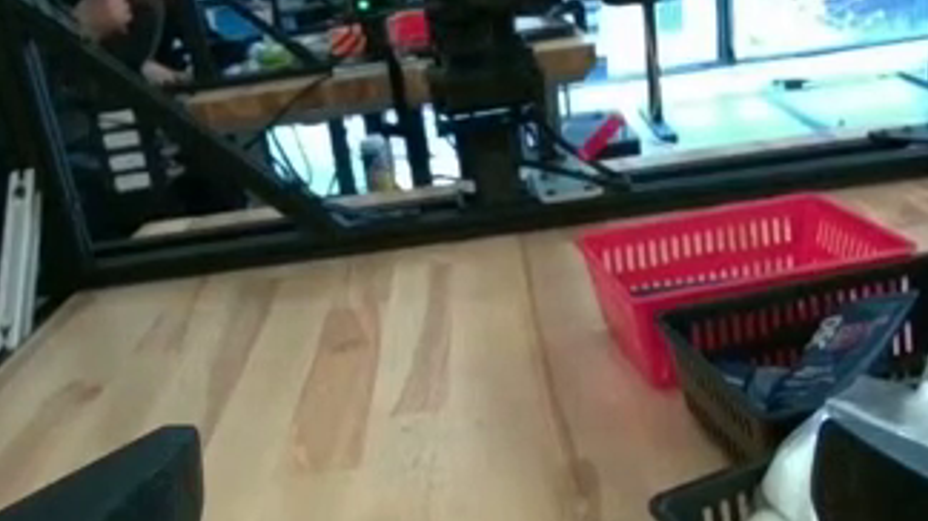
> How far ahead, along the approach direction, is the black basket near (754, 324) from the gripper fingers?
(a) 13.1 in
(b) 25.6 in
(a) 13.1 in
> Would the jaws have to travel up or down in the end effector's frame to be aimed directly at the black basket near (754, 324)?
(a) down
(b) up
(a) down
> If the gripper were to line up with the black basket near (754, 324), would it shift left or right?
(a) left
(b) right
(b) right
